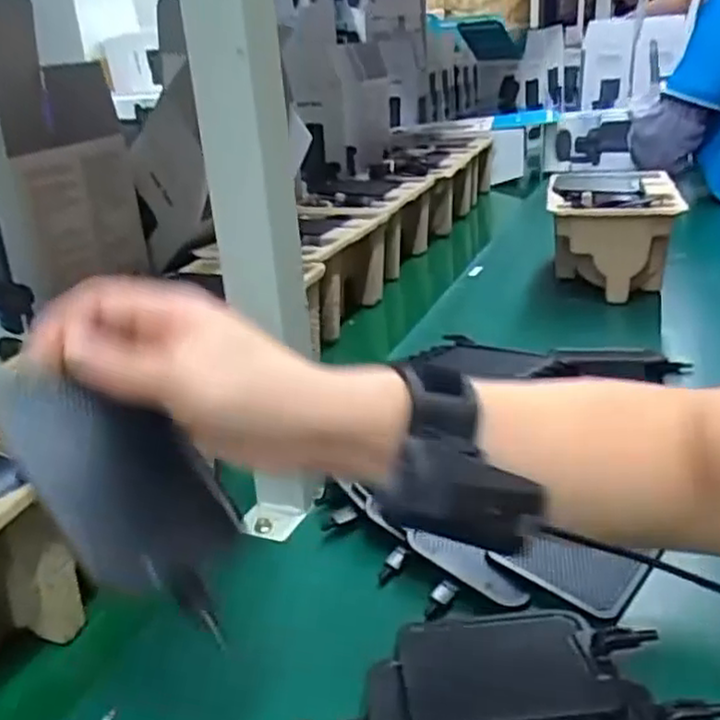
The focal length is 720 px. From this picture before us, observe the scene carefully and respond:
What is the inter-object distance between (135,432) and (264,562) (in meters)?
0.187

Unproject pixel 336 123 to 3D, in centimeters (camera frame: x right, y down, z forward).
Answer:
(-4.2, -42.5, 129.0)

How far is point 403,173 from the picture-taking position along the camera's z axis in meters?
1.070

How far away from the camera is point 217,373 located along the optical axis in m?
0.278

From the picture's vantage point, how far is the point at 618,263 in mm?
792

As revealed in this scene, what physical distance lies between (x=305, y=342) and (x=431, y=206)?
0.658m

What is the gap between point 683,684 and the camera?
1.330ft

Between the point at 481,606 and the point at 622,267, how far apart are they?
0.511m

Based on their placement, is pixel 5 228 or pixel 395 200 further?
pixel 395 200

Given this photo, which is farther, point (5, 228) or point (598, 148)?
point (598, 148)

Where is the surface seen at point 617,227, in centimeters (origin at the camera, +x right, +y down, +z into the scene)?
(27.4, -14.1, 76.7)

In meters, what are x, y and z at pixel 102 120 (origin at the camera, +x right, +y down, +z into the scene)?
(-0.268, -0.250, 0.749)

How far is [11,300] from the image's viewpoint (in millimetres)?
686

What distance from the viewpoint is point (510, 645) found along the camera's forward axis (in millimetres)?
369

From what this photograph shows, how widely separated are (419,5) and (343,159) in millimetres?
1021

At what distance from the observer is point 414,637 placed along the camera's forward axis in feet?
1.243

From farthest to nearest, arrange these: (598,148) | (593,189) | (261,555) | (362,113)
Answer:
(598,148) → (362,113) → (593,189) → (261,555)

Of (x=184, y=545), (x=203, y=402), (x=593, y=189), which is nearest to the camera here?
(x=203, y=402)

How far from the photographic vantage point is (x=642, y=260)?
0.789m

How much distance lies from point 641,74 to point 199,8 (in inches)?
73.87

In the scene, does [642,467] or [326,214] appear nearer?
[642,467]

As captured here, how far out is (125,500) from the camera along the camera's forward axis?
32.0 cm

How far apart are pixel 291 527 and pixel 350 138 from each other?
105.6 cm
